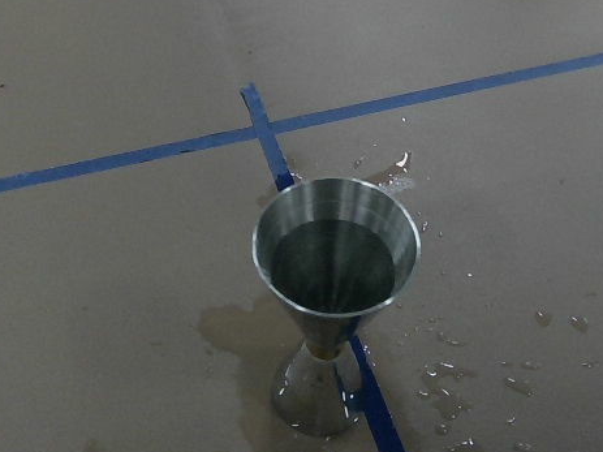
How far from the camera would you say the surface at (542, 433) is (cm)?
Approximately 25.6 centimetres.
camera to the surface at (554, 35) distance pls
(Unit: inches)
Approximately 16.5 inches.
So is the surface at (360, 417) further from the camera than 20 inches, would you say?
No.
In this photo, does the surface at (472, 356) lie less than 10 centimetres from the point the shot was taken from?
No.
